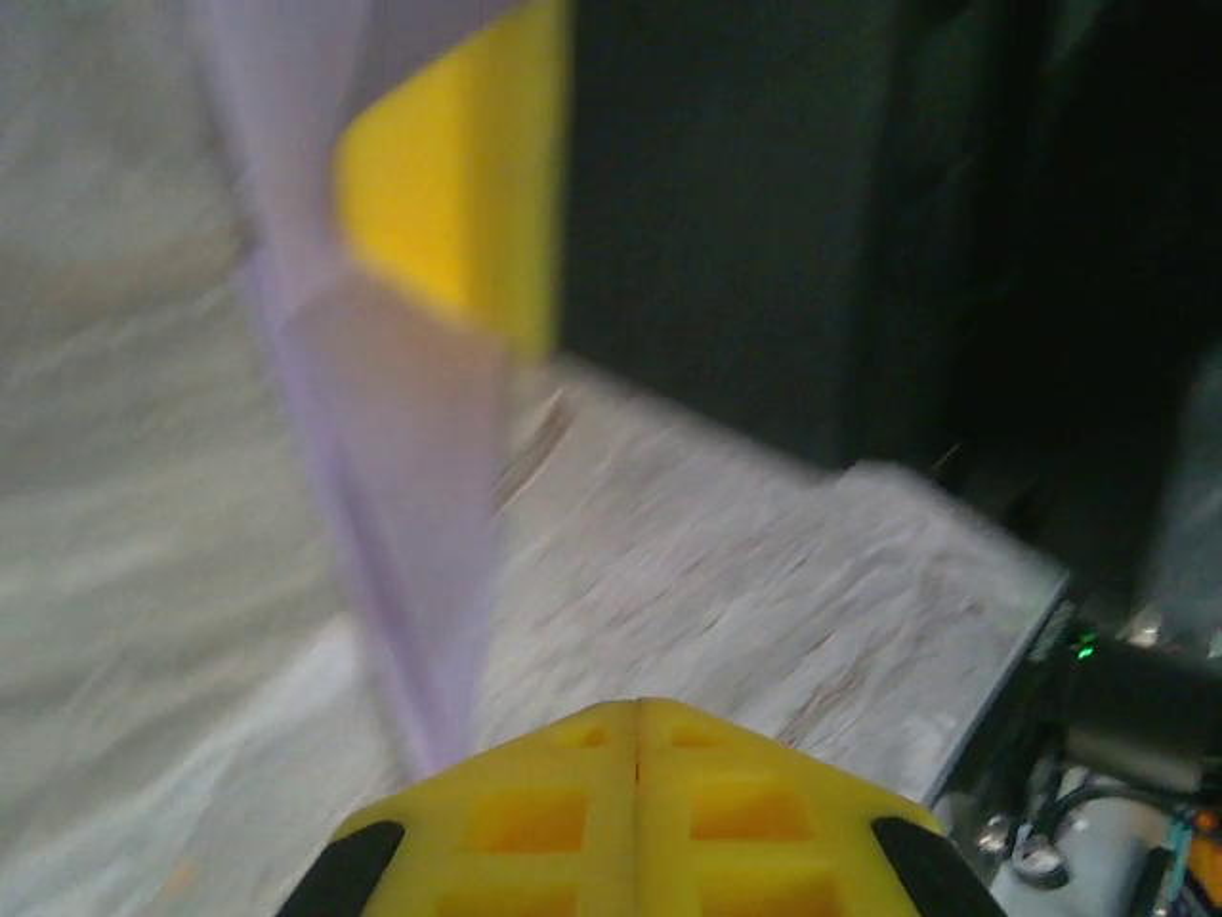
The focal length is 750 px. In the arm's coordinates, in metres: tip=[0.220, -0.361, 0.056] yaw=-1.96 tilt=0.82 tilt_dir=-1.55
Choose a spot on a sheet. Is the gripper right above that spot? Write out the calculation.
Sheet: at (392, 480)
Where the gripper would land: (453, 645)
Error right in the image: about -0.009 m
Error up in the image: about 0.029 m
Image right, in the arm's axes = (cos(yaw), sin(yaw)) = (cos(-1.96), sin(-1.96)) = (-0.379, -0.925)
Image up, in the arm's axes = (-sin(yaw), cos(yaw)) = (0.925, -0.379)
Move = error right * image right + error up * image up = -0.009 * (-0.379, -0.925) + 0.029 * (0.925, -0.379) = (0.030, -0.003) m
Target = tip + move = (0.220, -0.361) + (0.030, -0.003) = (0.250, -0.364) m
Distance to move = sqrt(0.030^2 + (-0.003)^2) = 0.030 m
Lined up (within 0.02 m)? 0.030 >= 0.02, so no
